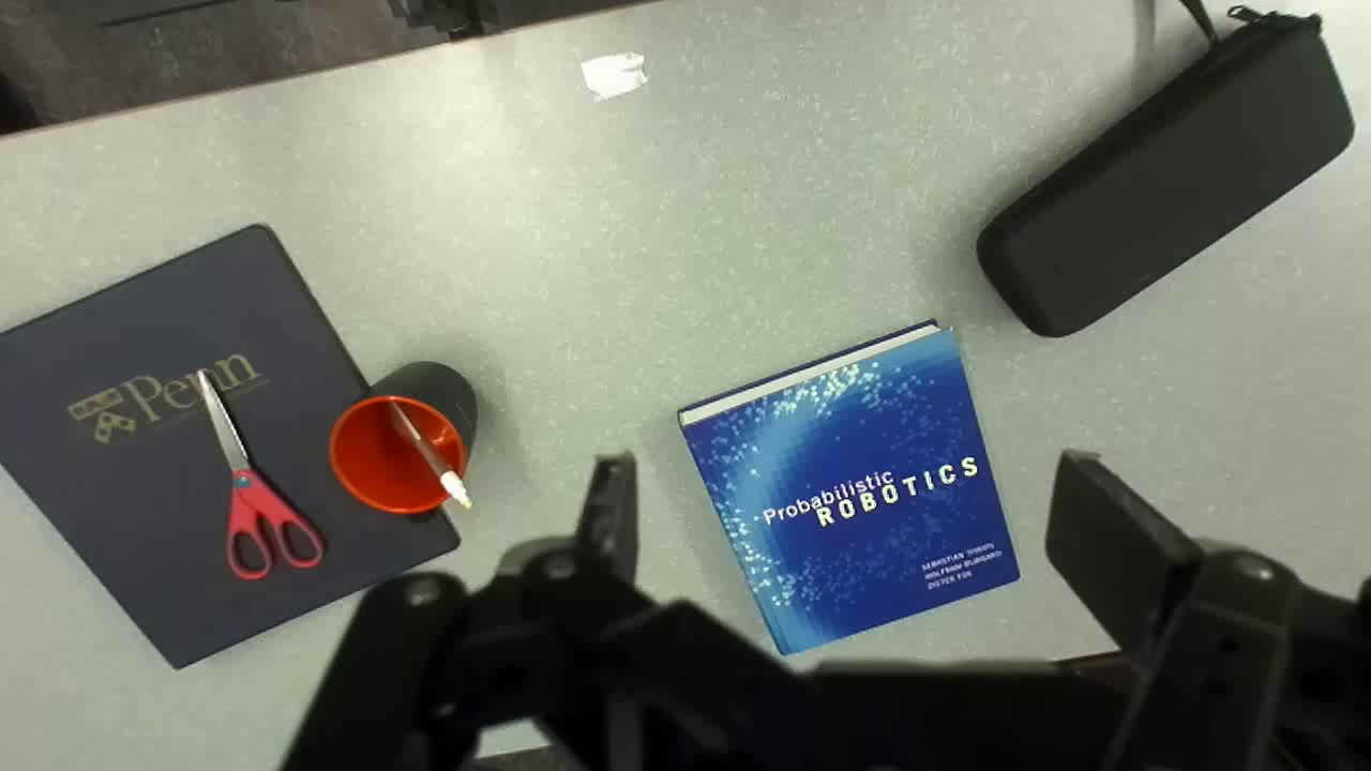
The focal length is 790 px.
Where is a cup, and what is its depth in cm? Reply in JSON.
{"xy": [382, 472], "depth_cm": 56.8}
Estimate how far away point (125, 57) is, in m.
1.342
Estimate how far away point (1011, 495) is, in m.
0.661
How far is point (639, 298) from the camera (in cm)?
57.9
